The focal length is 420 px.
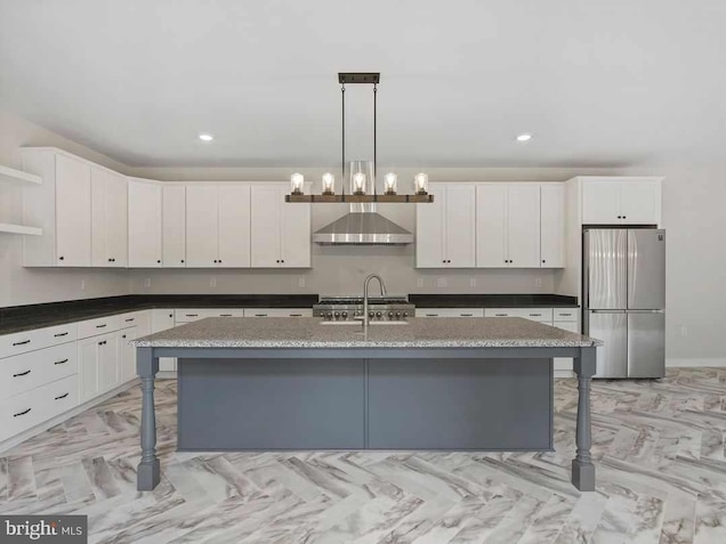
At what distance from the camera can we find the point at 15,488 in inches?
97.3

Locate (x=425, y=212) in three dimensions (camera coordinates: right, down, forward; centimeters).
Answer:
(78, -75, 529)

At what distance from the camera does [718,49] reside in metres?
2.62

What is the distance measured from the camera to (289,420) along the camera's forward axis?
2.92 meters

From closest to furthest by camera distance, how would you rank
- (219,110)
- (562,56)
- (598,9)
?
(598,9) → (562,56) → (219,110)

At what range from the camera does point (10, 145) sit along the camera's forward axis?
371 centimetres

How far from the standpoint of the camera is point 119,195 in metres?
4.84

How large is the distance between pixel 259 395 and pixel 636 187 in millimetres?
4882

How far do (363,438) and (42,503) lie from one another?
1864 mm

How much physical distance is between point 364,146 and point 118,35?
8.38 feet

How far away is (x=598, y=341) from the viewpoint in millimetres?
2399

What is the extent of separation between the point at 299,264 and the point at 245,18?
3.27m

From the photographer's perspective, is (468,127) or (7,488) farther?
(468,127)

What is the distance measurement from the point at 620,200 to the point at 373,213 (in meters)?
2.95

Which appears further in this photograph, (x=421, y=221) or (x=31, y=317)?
(x=421, y=221)

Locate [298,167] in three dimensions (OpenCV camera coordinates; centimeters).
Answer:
(-85, -138, 553)

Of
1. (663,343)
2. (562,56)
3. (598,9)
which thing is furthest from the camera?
(663,343)

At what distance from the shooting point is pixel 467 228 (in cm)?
531

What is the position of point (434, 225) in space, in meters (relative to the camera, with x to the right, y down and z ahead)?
(0.90, -0.59, 5.32)

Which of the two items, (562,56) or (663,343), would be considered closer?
(562,56)

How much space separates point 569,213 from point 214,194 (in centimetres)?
443

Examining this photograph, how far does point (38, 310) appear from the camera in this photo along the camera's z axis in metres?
4.00

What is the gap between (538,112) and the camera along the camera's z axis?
3615 millimetres
